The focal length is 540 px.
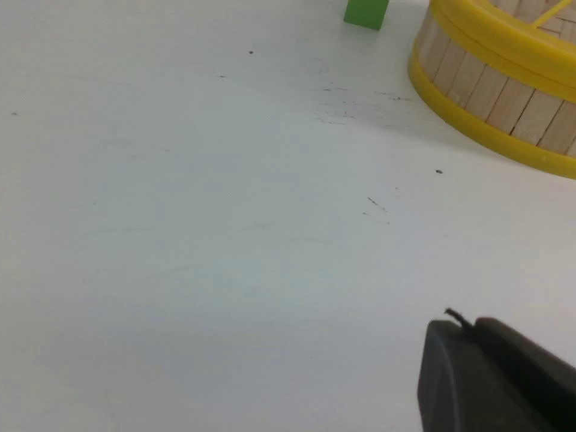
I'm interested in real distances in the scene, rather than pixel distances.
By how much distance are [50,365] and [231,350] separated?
0.078m

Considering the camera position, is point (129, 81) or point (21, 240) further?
point (129, 81)

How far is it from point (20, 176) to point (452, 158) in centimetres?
27.8

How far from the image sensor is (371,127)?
395 mm

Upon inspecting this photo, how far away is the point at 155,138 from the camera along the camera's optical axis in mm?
344

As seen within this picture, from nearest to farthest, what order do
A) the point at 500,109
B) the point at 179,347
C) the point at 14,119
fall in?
the point at 179,347 → the point at 14,119 → the point at 500,109

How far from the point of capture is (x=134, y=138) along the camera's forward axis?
1.116 ft

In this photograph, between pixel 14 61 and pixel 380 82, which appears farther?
pixel 380 82

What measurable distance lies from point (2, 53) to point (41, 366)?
0.856 ft

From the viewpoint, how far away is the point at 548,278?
0.316m

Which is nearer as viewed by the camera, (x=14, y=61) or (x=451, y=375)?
(x=451, y=375)

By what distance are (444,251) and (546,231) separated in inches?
2.95

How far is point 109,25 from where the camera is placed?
43.5 cm

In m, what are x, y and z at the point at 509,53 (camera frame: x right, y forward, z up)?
(0.141, 0.360, 0.104)

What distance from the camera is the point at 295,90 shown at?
0.412m

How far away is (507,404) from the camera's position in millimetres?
89

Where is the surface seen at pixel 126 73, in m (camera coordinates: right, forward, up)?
(-0.117, 0.391, 0.104)

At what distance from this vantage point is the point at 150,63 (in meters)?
0.406

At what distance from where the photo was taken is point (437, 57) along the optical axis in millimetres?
414

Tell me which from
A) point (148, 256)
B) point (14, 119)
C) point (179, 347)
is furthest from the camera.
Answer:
point (14, 119)

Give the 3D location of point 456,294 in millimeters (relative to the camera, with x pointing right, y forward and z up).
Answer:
(89, 294, -42)

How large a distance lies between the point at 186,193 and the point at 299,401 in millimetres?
138
